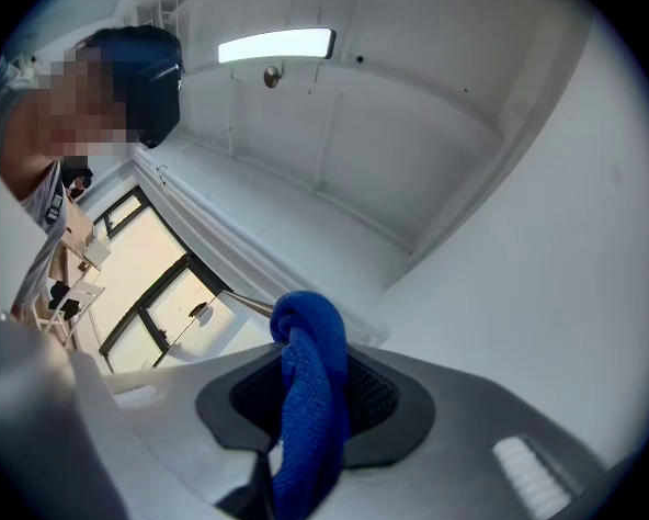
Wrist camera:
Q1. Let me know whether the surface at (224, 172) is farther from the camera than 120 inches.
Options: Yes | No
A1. No

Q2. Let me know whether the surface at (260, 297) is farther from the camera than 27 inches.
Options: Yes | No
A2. Yes

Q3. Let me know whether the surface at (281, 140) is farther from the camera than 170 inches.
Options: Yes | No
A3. No

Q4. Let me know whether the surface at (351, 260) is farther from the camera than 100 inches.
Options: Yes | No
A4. No

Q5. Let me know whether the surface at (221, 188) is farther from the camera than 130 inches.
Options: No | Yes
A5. No

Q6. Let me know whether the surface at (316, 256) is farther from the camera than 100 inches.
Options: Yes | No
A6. No

